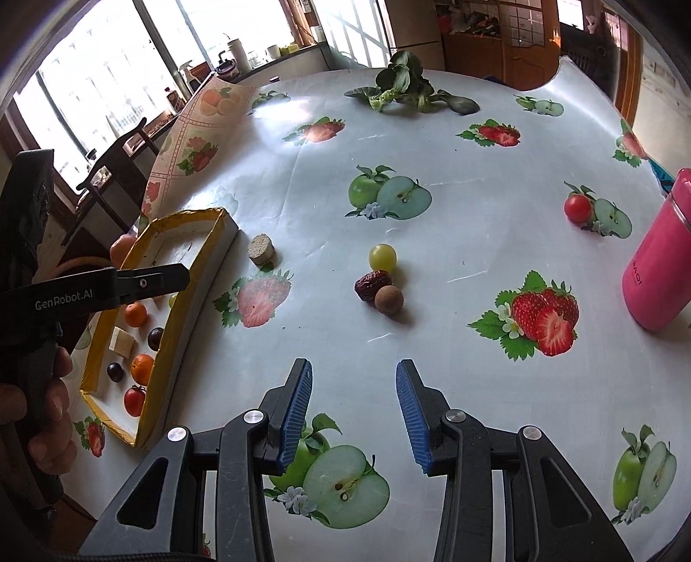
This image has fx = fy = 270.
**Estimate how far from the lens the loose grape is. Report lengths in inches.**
8.5 in

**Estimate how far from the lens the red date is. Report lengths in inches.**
8.0 in

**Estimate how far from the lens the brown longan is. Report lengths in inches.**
7.5 in

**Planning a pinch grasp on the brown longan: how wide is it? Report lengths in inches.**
0.8 in

